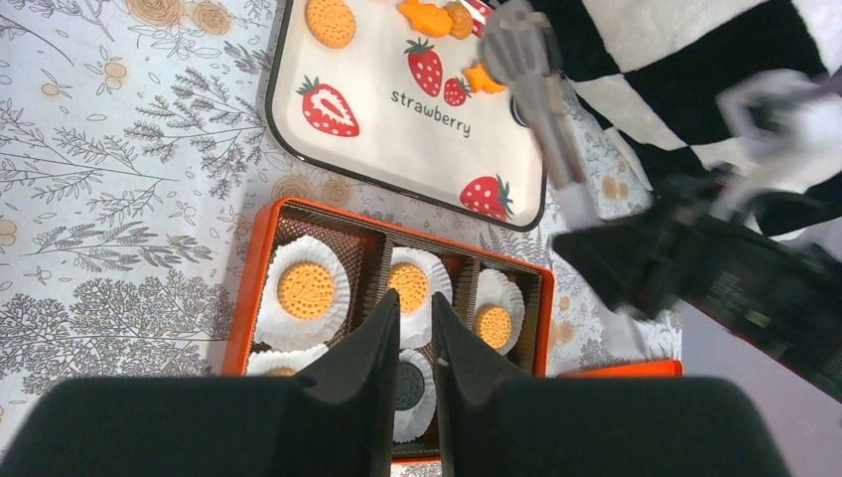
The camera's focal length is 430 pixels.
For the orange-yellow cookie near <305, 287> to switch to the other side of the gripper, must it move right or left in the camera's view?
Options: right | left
right
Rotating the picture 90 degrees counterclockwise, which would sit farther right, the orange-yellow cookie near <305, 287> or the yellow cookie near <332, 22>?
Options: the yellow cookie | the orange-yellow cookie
the orange-yellow cookie
